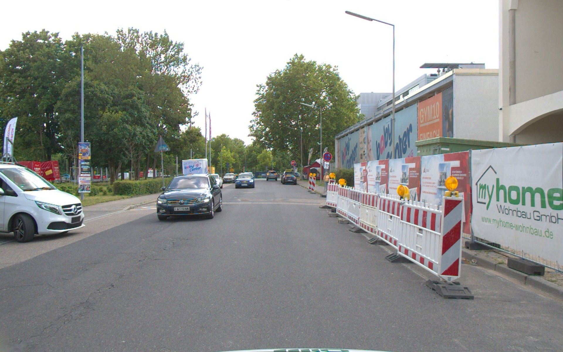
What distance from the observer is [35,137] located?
6780 centimetres

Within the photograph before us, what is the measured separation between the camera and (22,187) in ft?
39.1

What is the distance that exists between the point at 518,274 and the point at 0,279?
8287mm

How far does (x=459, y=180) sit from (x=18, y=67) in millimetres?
74391

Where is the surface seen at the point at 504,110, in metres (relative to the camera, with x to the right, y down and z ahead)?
(10.43, -2.85, 22.64)

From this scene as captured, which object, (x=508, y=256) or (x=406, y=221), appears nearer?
(x=406, y=221)

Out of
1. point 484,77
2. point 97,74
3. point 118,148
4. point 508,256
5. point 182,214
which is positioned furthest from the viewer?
point 97,74

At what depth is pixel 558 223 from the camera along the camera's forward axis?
278 inches

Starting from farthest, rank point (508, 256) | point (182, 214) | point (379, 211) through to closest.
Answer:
point (182, 214), point (379, 211), point (508, 256)

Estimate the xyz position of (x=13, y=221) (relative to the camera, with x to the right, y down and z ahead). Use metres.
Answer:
(-6.90, 1.17, 11.96)

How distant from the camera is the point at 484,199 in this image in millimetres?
9483

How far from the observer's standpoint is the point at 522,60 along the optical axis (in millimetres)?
22621

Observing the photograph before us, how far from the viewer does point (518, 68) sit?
22.6 metres

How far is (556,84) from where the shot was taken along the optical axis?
22672 mm

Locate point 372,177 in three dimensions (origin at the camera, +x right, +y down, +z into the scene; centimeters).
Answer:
(359, 16, 1960)

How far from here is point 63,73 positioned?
6808 centimetres

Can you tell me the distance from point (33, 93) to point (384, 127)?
50.6 meters

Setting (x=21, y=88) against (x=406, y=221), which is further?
(x=21, y=88)

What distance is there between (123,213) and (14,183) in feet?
26.8

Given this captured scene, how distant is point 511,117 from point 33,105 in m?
65.0

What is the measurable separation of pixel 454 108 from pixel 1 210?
2506 cm

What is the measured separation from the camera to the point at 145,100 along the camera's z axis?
54365mm
